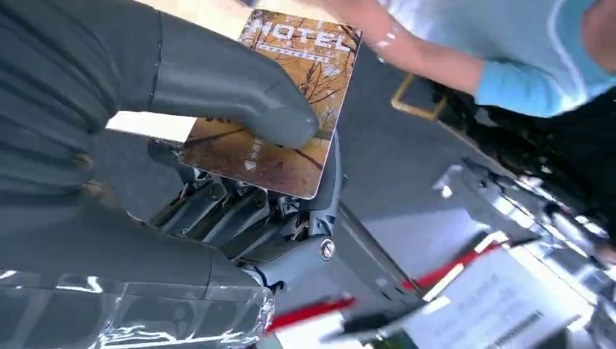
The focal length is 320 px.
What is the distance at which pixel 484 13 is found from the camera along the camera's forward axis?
2.143 feet

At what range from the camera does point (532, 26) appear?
1.955 ft

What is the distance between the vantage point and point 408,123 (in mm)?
2245

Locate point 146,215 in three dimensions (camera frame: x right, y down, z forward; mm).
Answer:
(-762, 182, 1468)

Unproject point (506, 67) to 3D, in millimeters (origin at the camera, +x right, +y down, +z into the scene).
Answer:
(389, -215, 612)

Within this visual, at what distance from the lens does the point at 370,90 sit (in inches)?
71.79

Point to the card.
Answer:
(319, 83)

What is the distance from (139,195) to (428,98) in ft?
6.269

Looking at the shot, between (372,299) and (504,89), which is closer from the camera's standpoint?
(504,89)

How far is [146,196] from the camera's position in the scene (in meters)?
1.403

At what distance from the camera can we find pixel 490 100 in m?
0.633

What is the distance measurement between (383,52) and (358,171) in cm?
175.1

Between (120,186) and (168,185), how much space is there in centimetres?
19.0

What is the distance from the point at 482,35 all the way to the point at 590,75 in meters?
0.208

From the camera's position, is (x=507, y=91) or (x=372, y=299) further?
(x=372, y=299)

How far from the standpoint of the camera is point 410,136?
92.85 inches

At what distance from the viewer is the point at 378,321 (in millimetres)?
1018

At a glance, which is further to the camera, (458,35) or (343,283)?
(343,283)
